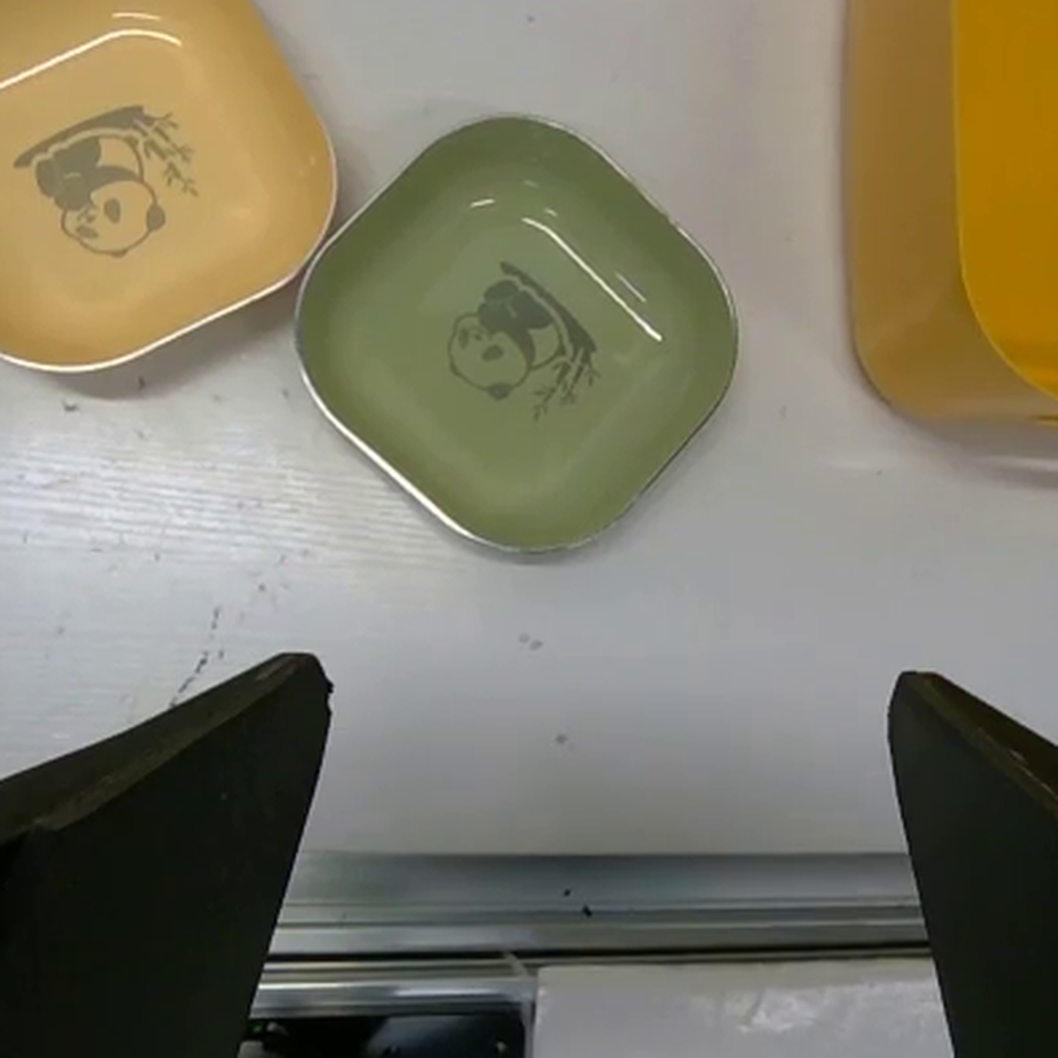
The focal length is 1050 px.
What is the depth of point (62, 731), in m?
0.37
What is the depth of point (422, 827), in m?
0.40
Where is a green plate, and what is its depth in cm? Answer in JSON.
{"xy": [518, 337], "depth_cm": 41.3}
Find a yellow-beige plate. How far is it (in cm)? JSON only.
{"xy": [78, 131], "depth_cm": 37.9}
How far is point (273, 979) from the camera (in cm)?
38.4
